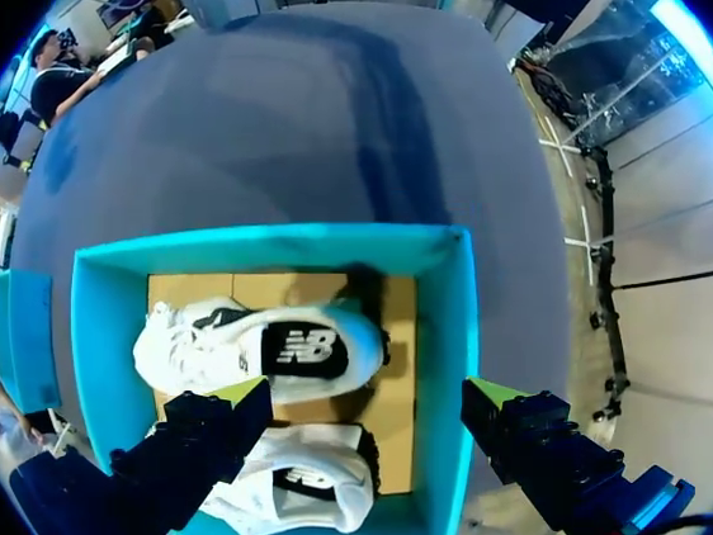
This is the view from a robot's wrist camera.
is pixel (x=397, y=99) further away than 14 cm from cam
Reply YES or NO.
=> YES
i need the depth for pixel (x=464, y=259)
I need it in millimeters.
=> about 161 mm
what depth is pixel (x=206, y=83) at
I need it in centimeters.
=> about 35.8 cm
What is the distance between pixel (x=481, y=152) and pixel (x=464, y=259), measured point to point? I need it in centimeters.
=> about 26.0 cm
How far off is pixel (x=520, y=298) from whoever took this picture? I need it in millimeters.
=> about 298 mm
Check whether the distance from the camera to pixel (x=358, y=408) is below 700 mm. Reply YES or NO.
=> YES
